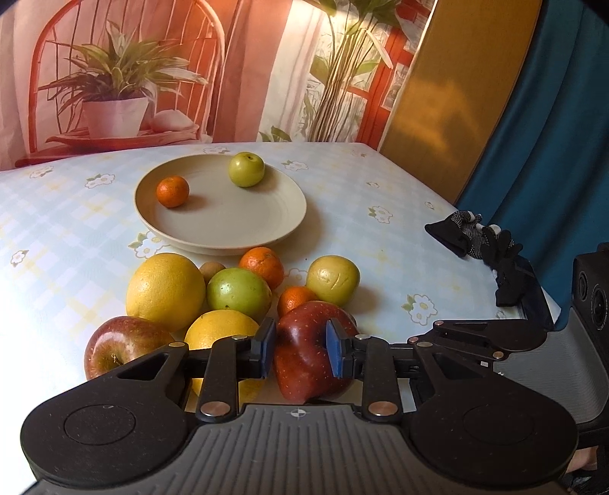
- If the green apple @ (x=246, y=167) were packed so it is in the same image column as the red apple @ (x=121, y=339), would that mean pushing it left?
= yes
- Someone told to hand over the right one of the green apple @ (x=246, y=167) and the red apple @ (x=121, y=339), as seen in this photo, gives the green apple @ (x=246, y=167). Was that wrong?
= no
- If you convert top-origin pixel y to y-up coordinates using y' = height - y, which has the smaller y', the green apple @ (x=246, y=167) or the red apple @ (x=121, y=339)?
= the red apple
